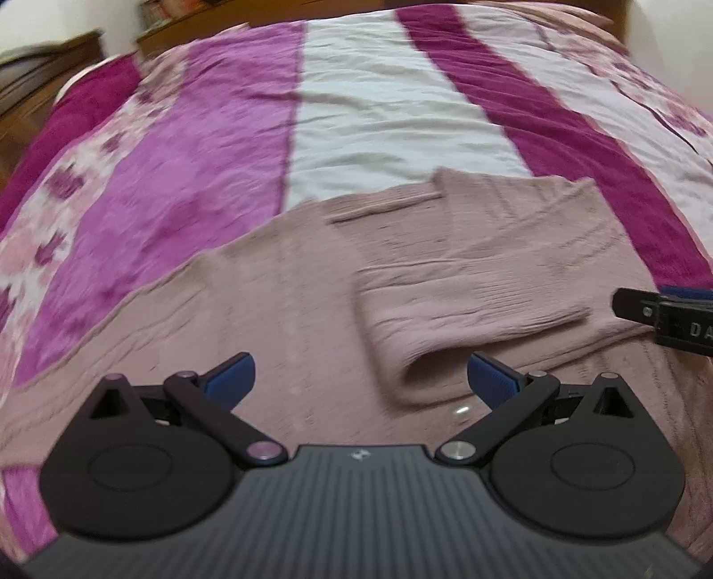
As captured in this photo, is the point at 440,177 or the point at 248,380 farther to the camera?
the point at 440,177

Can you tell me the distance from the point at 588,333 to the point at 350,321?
0.600 ft

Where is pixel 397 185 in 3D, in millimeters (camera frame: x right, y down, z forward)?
(38, -92, 343)

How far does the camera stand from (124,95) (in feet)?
2.73

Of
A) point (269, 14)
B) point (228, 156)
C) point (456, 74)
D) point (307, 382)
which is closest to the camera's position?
point (307, 382)

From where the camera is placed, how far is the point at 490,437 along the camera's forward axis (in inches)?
2.45

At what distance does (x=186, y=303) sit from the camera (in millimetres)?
285

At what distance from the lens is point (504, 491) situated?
0.04m

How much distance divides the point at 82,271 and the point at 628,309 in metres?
0.60

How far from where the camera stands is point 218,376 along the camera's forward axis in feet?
0.34

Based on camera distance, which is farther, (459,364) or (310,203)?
(310,203)

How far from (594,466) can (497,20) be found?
1063 millimetres

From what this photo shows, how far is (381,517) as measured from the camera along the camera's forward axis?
42mm

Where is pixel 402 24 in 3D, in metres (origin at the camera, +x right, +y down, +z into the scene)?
(0.121, -0.725, 0.761)

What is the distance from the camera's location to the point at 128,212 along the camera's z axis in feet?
1.37

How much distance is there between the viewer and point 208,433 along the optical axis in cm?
6.5

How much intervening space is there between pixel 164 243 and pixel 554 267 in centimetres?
41.5

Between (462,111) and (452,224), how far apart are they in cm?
24.4

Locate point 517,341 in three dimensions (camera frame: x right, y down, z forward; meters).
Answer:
(0.109, 0.048, 0.209)

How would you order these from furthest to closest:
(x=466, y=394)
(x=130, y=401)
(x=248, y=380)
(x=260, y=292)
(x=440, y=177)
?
1. (x=440, y=177)
2. (x=260, y=292)
3. (x=466, y=394)
4. (x=248, y=380)
5. (x=130, y=401)

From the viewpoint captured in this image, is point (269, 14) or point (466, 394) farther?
point (269, 14)

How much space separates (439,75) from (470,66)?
9.8cm

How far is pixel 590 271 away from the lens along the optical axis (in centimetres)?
23.0
